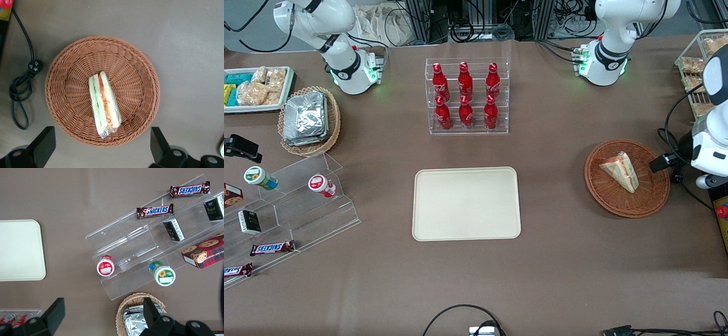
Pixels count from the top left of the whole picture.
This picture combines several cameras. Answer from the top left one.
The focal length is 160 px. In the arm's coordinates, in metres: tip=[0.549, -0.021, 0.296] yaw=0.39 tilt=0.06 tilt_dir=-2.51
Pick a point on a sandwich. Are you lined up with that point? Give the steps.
Sandwich: at (104, 105)
Spot straight below the gripper: (117, 78)
Error right in the image ≈ -0.027 m
Error up in the image ≈ -0.050 m
Image right, in the arm's axes = (cos(yaw), sin(yaw)) = (cos(0.39), sin(0.39)) = (0.925, 0.380)
Image up, in the arm's axes = (-sin(yaw), cos(yaw)) = (-0.380, 0.925)
Move = error right × image right + error up × image up = -0.027 × (0.925, 0.380) + (-0.050) × (-0.380, 0.925) = (-0.006, -0.057) m
Target = tip + move = (0.549, -0.021) + (-0.006, -0.057) = (0.543, -0.078) m
Length of the move = √((-0.006)² + (-0.057)²) = 0.057 m
Lined up (within 0.02 m)? 0.057 ≥ 0.02, so no
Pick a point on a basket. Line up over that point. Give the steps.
Basket: at (65, 96)
Spot straight below the gripper: (117, 78)
Error right in the image ≈ -0.149 m
Error up in the image ≈ -0.054 m
Image right, in the arm's axes = (cos(yaw), sin(yaw)) = (cos(0.39), sin(0.39)) = (0.925, 0.380)
Image up, in the arm's axes = (-sin(yaw), cos(yaw)) = (-0.380, 0.925)
Move = error right × image right + error up × image up = -0.149 × (0.925, 0.380) + (-0.054) × (-0.380, 0.925) = (-0.117, -0.107) m
Target = tip + move = (0.549, -0.021) + (-0.117, -0.107) = (0.432, -0.128) m
Length of the move = √((-0.117)² + (-0.107)²) = 0.159 m
Lined up to begin with (within 0.02 m)? 0.159 ≥ 0.02, so no
